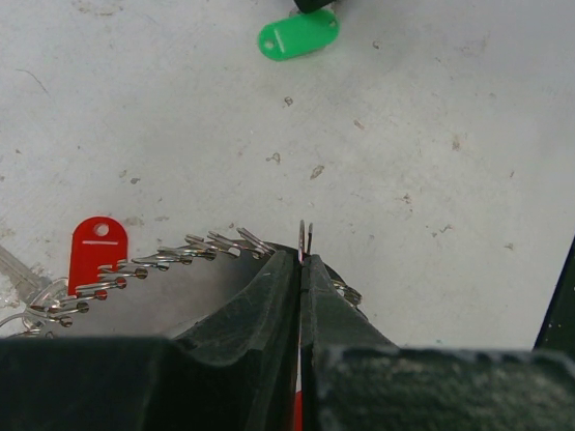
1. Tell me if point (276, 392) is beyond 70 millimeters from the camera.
yes
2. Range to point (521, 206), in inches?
10.7 inches
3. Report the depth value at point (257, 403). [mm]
67 millimeters
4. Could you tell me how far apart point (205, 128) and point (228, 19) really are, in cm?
7.4 centimeters
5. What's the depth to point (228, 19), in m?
0.260 meters
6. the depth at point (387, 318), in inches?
9.0 inches
